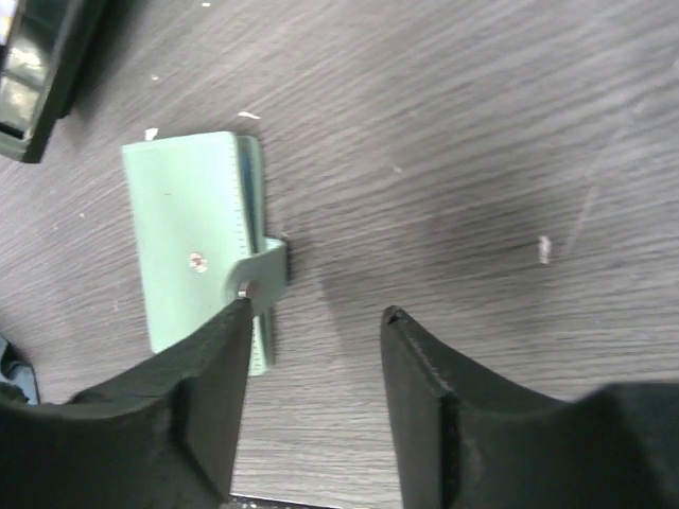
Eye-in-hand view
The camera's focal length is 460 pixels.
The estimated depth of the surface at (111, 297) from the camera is 0.268 metres.
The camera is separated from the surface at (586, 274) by 0.136 metres.
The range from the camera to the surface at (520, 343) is 0.150 metres.
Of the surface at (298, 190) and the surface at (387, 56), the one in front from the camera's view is the surface at (387, 56).
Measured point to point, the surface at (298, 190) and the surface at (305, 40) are 0.055 metres apart.
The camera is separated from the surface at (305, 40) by 0.169 metres.
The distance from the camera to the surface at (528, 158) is 0.138 metres.
